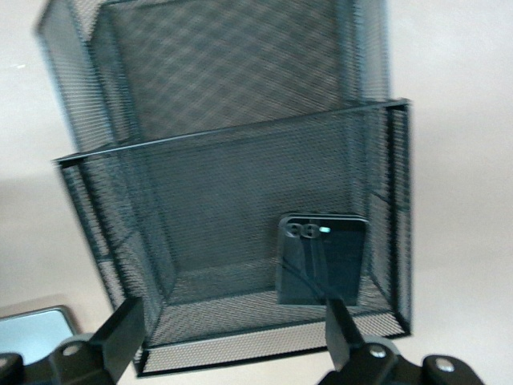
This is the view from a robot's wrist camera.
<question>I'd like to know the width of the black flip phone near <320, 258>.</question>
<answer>7.1 cm</answer>
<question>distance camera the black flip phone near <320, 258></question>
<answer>25.6 cm</answer>
